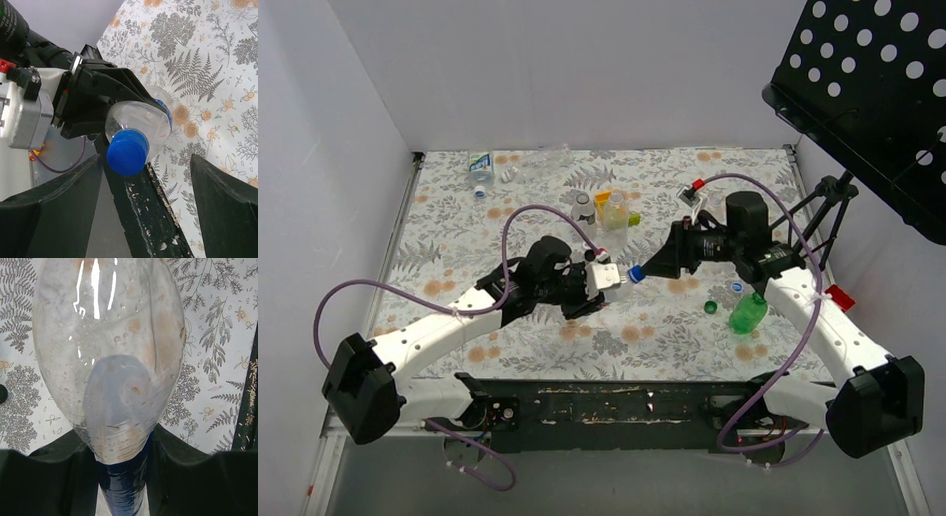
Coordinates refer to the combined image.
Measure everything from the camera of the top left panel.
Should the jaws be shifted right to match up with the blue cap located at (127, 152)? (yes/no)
No
